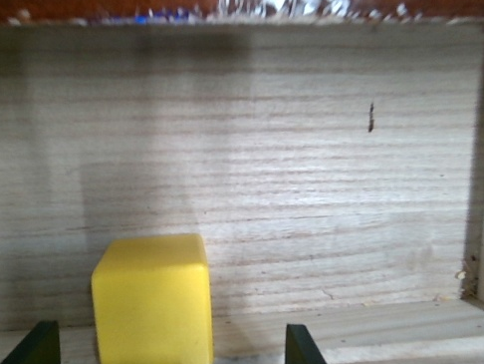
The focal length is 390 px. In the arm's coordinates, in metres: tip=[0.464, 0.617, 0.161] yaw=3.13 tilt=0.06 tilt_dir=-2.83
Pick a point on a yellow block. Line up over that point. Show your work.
Yellow block: at (152, 303)
Going straight down, the gripper lands at: (176, 333)
Offset right in the picture ≈ -0.009 m
Offset up in the picture ≈ 0.015 m
Picture right, in the arm's axes = (cos(yaw), sin(yaw)) = (cos(3.13), sin(3.13)) = (-1.000, 0.012)
Picture up, in the arm's axes = (-sin(yaw), cos(yaw)) = (-0.012, -1.000)
Move = offset right × picture right + offset up × picture up = -0.009 × (-1.000, 0.012) + 0.015 × (-0.012, -1.000) = (0.009, -0.015) m
New position = tip + move = (0.464, 0.617) + (0.009, -0.015) = (0.473, 0.602) m
Length of the move = √(0.009² + (-0.015)²) = 0.017 m
Lined up to begin with (within 0.02 m)? 0.017 < 0.02, so yes
